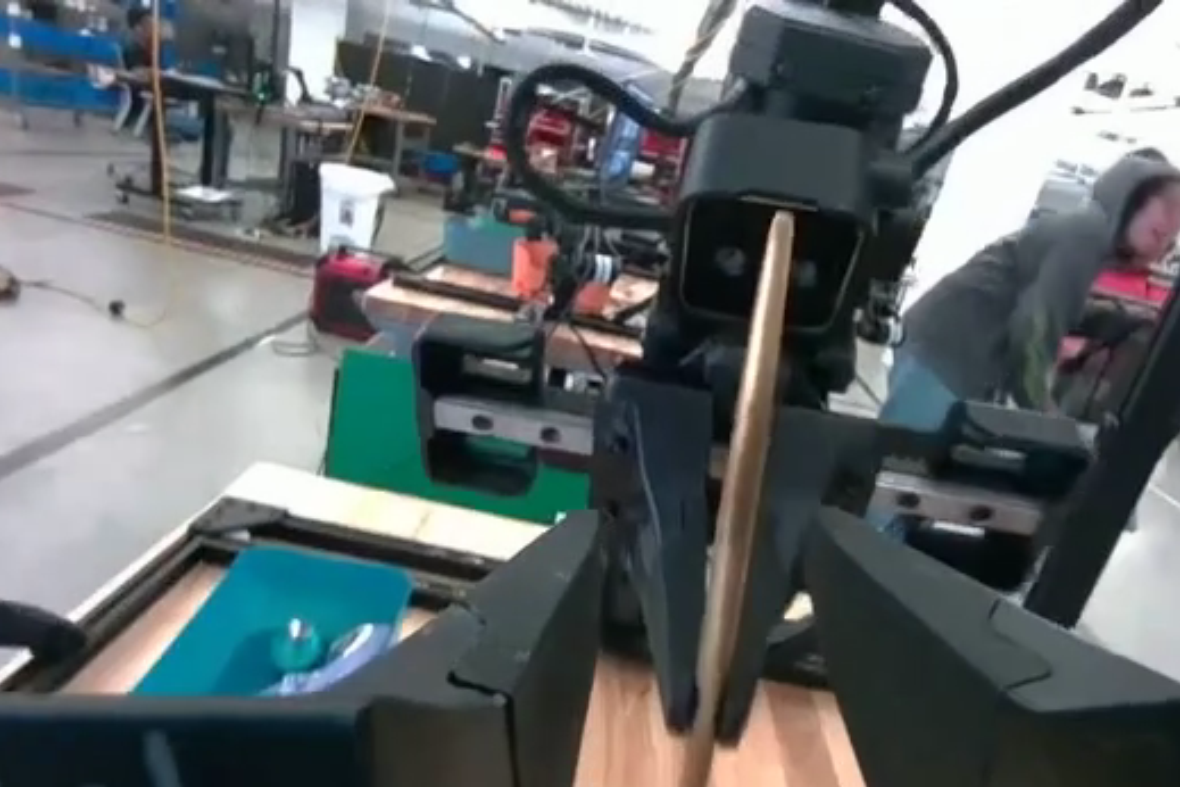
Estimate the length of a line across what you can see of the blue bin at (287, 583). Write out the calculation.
Real span ~ 16.4 cm
Edge pixels: (150, 671), (371, 564)
Span in pixels = sqrt((371 - 150)**2 + (671 - 564)**2) = 246 px
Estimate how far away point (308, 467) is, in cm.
254.9
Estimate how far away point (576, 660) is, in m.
0.08
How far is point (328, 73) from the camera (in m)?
4.93
